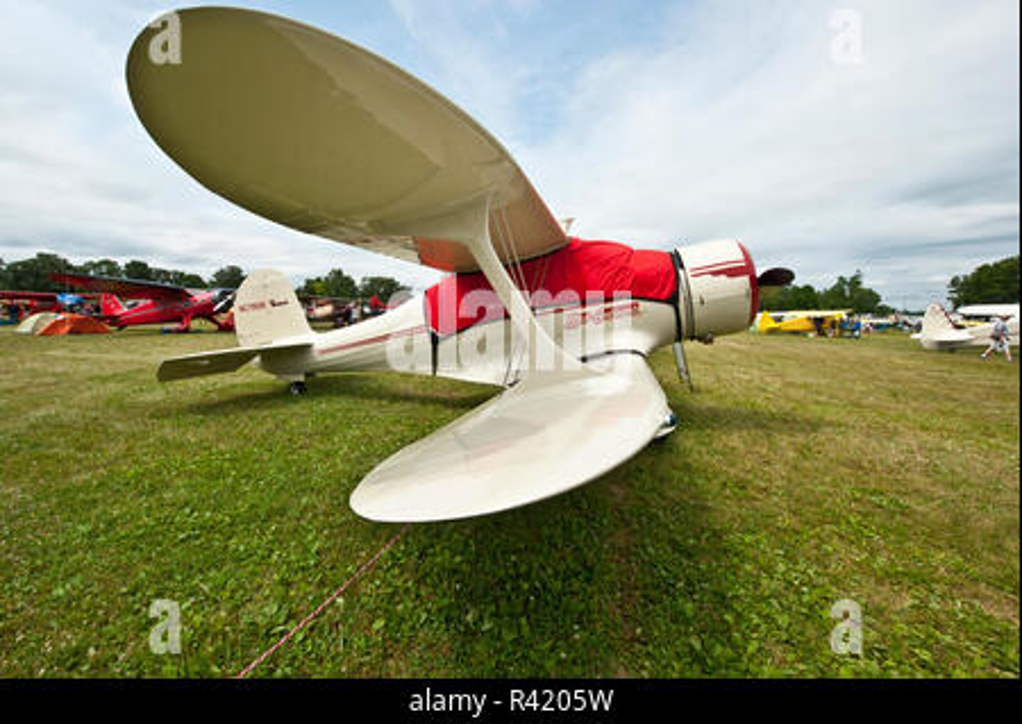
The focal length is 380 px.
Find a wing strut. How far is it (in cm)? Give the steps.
Location: (509, 291)
Endpoints: (462, 209), (559, 371)
Span in pixels = sqrt((559 - 462)^2 + (371 - 209)^2) = 189 px
Physical span: about 145.1 cm
Distance from the camera = focal length * physical span / span in pixels = 380 * 145.1 / 189 = 291.7 cm
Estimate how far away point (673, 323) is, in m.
4.31
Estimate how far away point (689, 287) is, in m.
4.25
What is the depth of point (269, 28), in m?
1.55
